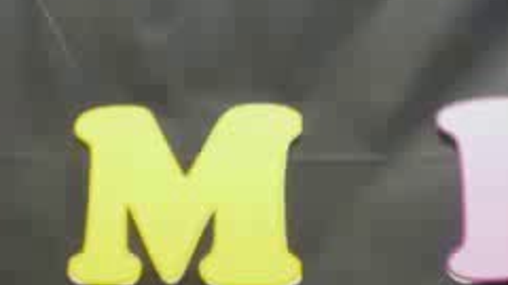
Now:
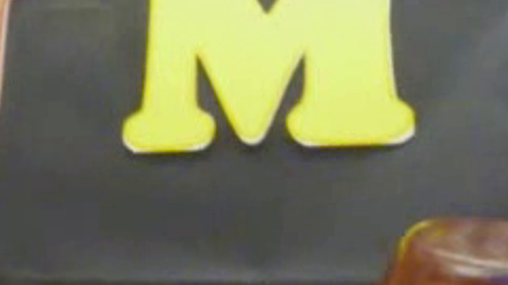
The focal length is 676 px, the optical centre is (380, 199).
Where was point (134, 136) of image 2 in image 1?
[77, 271]
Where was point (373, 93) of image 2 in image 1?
[269, 247]
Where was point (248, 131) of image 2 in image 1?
[168, 273]
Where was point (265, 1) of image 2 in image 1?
[183, 164]
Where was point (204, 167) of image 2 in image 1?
out of view
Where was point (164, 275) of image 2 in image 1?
out of view
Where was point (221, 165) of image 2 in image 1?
out of view
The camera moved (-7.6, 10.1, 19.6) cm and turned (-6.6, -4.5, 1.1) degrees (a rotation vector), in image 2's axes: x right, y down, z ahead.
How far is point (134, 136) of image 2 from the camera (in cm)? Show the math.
Same point in image 1: (77, 271)
Lens distortion: too large to triangulate
Depth by eye ≈ 76.6 cm
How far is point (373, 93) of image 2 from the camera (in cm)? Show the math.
Same point in image 1: (269, 247)
Lens distortion: too large to triangulate
Depth by eye ≈ 76.3 cm
